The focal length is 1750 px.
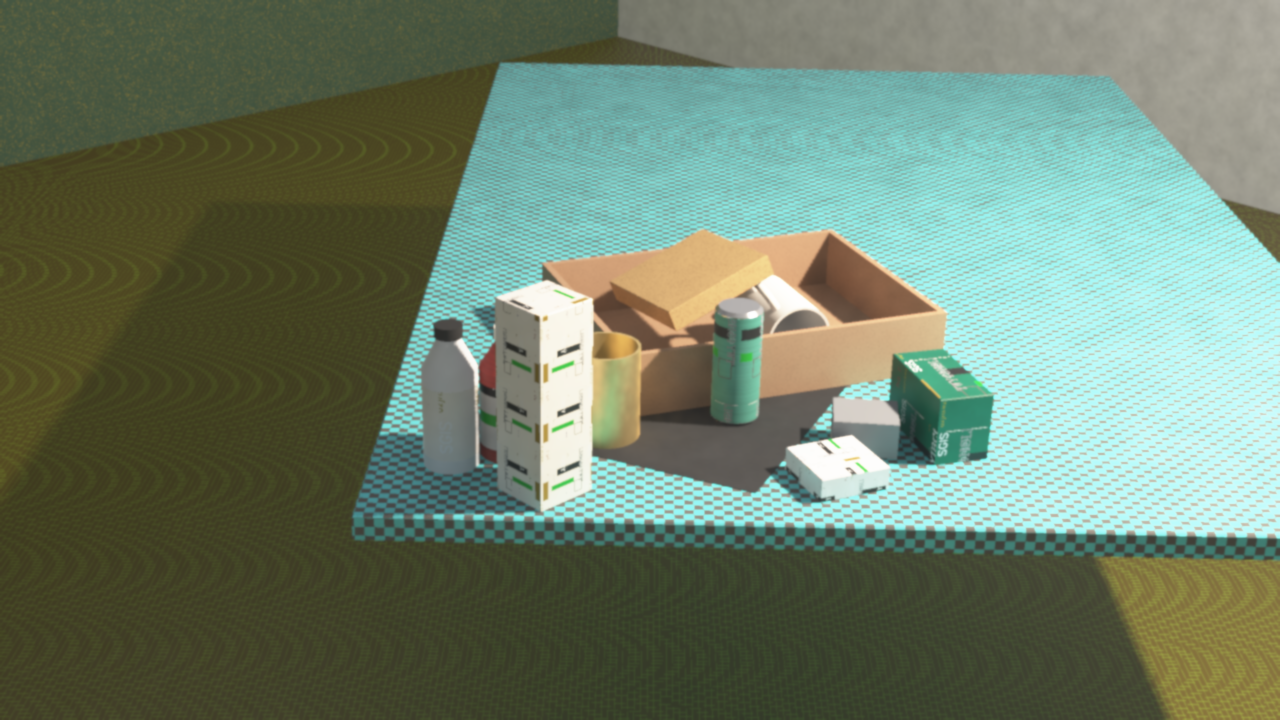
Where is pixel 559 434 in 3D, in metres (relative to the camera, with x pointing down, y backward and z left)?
(0.074, -1.731, 0.080)

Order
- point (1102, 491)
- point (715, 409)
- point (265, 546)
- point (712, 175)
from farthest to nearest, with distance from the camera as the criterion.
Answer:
point (265, 546), point (712, 175), point (715, 409), point (1102, 491)

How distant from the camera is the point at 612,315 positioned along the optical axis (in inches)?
86.84

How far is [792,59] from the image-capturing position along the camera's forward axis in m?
5.772

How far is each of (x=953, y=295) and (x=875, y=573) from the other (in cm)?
77.9

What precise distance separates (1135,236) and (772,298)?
29.73 inches

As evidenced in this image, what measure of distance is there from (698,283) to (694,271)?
0.118ft

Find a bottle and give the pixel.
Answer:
(450, 402)

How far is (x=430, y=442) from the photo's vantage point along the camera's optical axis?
1.809m

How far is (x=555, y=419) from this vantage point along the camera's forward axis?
172.0cm

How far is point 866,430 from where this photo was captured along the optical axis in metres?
1.857

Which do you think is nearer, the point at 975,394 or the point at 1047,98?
the point at 975,394

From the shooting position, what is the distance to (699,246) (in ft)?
6.923

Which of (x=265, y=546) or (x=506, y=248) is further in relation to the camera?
(x=265, y=546)

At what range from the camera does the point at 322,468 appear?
324.6cm

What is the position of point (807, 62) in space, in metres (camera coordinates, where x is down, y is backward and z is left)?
(-0.973, -5.729, -0.548)

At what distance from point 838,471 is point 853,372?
272mm

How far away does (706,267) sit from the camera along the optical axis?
205.1 centimetres
